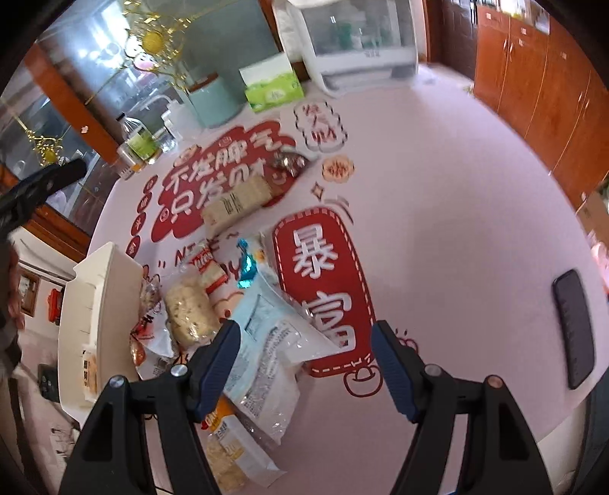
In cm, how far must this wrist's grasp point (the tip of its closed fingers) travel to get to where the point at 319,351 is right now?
7.5

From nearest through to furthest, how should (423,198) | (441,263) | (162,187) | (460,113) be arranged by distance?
(441,263)
(423,198)
(460,113)
(162,187)

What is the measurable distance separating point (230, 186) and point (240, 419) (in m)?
0.352

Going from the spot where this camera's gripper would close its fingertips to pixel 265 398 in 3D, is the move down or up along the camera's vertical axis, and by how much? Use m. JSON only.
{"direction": "down", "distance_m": 0.091}

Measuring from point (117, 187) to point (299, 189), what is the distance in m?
0.708

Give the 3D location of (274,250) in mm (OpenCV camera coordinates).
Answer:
(-40, -14, 296)

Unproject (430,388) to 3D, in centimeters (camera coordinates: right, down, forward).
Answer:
(4.3, 4.3, 6.3)

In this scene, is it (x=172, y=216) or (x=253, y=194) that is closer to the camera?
(x=253, y=194)

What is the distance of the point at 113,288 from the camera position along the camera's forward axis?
26.6cm

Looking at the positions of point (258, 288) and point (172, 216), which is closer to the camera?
point (258, 288)

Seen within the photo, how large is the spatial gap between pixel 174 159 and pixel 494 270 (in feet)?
2.282

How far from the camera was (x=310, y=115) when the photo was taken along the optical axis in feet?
1.358

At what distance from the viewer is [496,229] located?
225mm

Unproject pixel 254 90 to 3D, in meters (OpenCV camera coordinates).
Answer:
(-0.120, -0.400, 0.428)

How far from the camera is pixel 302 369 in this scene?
8.90 inches

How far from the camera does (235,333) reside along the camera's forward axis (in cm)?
10.1

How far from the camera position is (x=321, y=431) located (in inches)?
7.57

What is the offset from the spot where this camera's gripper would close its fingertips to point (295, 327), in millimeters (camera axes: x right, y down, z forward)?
(-10, 23, 78)

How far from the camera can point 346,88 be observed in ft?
1.334

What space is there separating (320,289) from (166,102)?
692 mm

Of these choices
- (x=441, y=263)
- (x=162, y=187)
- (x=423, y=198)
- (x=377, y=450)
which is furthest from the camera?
(x=162, y=187)

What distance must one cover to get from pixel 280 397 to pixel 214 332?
0.114 meters

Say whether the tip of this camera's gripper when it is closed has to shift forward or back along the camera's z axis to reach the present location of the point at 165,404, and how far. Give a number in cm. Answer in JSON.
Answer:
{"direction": "back", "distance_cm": 7.7}

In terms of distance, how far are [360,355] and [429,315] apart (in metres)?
0.083

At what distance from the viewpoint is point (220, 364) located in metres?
0.081

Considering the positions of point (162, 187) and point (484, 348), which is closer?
point (484, 348)

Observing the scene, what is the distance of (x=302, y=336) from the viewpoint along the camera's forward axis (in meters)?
0.201
